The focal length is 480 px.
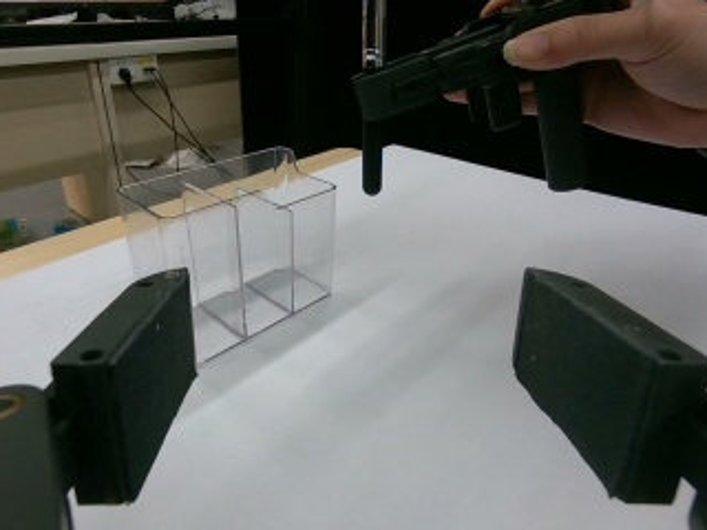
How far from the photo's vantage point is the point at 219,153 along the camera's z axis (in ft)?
6.226

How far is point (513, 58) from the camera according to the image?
24.0 cm

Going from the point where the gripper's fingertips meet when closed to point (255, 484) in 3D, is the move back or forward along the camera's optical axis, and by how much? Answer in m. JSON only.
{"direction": "forward", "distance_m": 0.110}

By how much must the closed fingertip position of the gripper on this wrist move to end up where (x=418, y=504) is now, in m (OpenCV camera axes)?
(0.028, 0.102, 0.107)

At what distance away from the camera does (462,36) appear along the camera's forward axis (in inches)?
11.40

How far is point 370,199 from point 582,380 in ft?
1.512

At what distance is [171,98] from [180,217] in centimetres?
158.9

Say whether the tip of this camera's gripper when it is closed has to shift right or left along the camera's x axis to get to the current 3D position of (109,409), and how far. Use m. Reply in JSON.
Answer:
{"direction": "left", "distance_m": 0.035}

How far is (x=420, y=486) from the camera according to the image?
0.753ft

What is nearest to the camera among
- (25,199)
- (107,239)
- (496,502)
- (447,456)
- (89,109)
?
(496,502)

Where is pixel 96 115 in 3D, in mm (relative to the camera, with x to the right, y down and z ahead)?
(-831, -482, 1484)

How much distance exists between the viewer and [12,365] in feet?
0.916

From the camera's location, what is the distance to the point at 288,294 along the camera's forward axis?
1.065 feet

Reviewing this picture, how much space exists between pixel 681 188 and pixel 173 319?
1.003 m

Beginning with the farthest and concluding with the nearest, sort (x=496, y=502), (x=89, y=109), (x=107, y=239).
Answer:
(x=89, y=109)
(x=107, y=239)
(x=496, y=502)

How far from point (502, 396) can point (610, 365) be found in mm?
223

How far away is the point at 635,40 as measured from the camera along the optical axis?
0.229 meters

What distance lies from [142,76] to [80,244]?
1.284 meters

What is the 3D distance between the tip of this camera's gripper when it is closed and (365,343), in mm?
210

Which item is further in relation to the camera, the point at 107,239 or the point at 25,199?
the point at 25,199

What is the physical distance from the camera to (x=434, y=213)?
1.677ft

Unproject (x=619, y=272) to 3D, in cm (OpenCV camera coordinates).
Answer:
(22.2, 0.6, 41.8)

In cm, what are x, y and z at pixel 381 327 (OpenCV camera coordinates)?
(1.8, 4.4, 33.5)

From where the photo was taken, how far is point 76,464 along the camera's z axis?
0.065 meters

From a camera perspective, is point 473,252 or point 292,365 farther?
point 473,252

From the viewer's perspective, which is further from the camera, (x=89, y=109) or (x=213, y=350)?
(x=89, y=109)

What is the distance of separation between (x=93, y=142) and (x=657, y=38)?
1.654 m
